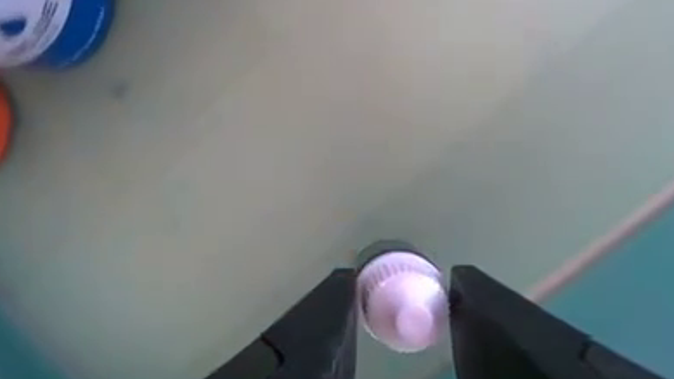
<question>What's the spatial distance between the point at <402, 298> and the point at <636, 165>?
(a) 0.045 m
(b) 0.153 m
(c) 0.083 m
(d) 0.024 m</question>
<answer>c</answer>
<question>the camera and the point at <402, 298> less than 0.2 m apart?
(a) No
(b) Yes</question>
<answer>b</answer>
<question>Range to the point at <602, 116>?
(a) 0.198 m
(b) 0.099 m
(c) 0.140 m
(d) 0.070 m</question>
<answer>c</answer>
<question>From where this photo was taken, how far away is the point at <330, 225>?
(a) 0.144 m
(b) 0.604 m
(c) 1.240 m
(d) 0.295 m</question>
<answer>a</answer>
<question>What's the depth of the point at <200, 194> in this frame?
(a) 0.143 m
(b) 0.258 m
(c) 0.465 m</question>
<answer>a</answer>
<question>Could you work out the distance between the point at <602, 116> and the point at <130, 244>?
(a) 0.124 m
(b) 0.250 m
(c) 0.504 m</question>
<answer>a</answer>
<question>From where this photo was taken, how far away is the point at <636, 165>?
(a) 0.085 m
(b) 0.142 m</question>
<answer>b</answer>
